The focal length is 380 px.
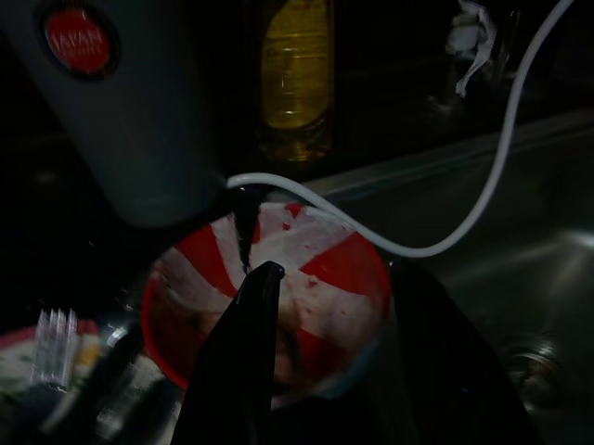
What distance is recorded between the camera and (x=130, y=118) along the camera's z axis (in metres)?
0.27

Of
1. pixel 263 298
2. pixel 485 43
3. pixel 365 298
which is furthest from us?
pixel 485 43

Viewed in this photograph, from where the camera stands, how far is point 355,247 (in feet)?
0.70

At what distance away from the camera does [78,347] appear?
9.19 inches

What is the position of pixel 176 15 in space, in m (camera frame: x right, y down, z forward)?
(-0.085, -0.141, 0.258)

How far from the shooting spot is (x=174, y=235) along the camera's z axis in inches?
12.82

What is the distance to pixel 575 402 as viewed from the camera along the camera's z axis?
1.402ft

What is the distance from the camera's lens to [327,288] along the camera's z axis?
235 mm

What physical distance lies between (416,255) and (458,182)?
111mm

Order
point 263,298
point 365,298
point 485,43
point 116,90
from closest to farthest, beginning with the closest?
point 263,298 < point 365,298 < point 116,90 < point 485,43

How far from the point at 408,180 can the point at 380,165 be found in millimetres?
39

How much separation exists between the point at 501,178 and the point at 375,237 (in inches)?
8.02

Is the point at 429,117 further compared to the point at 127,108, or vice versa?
the point at 429,117

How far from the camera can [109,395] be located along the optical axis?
213mm

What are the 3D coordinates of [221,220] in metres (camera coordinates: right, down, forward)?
(-0.053, 0.000, 0.250)

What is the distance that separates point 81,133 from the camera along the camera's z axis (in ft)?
0.88

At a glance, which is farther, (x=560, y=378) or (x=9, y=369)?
(x=560, y=378)

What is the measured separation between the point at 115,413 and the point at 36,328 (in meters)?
0.08

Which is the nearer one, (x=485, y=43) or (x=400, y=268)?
(x=400, y=268)

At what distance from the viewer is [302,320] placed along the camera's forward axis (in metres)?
0.25

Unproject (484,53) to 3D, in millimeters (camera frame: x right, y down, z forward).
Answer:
(186, -170, 383)

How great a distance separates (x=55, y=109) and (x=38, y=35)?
55 millimetres

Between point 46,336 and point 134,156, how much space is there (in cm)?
13.5
